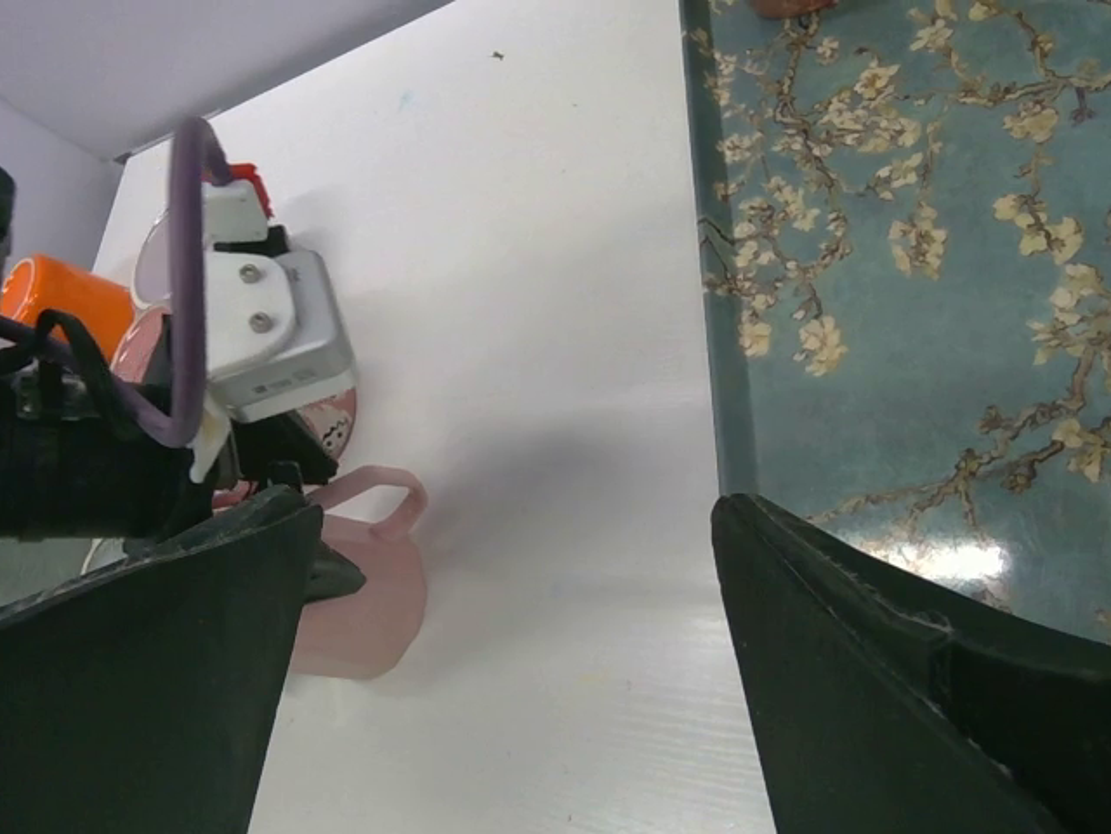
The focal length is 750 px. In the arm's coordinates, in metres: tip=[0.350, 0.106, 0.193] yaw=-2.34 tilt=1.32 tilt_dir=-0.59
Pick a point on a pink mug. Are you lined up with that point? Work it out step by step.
Pink mug: pixel (360, 629)
Where the gripper would land if lowered vertically: (788, 608)
Offset right in the image ≈ -0.212 m
Offset up in the image ≈ 0.003 m
Image right, in the arm's axes = (cos(yaw), sin(yaw)) = (cos(-2.34), sin(-2.34)) = (-0.696, -0.718)
Image up, in the arm's axes = (-sin(yaw), cos(yaw)) = (0.718, -0.696)
Move = offset right * image right + offset up * image up = -0.212 * (-0.696, -0.718) + 0.003 * (0.718, -0.696) = (0.150, 0.150) m
Target = tip + move = (0.350, 0.106) + (0.150, 0.150) = (0.500, 0.256) m
Length of the move = sqrt(0.150^2 + 0.150^2) = 0.212 m
Lined up (within 0.02 m)? 0.212 >= 0.02, so no
